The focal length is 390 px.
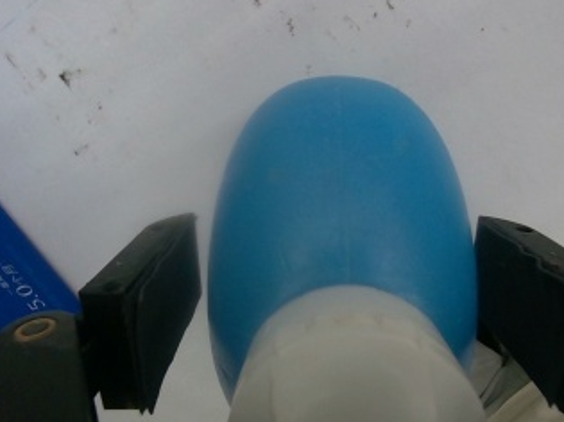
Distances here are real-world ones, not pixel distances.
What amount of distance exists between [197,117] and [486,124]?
16.3cm

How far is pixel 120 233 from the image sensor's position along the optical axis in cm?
24.4

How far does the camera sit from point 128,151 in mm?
232

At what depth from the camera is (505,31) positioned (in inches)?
7.88

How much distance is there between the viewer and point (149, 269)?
0.077 m

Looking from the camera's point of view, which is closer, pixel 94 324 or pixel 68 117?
pixel 94 324

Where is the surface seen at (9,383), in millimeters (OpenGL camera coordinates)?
(-36, -23, -52)

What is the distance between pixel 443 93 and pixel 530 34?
53mm

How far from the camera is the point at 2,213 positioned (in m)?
0.241

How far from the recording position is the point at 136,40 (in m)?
0.218

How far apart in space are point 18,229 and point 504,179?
294 millimetres

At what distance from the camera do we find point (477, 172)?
218 mm

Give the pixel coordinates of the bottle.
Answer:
[337, 229]

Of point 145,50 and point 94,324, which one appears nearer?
point 94,324

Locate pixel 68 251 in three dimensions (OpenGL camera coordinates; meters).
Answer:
(-0.135, -0.026, -0.249)

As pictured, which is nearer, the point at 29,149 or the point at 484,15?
the point at 484,15

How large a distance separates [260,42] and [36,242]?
18.6 centimetres

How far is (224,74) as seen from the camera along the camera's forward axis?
0.218 meters
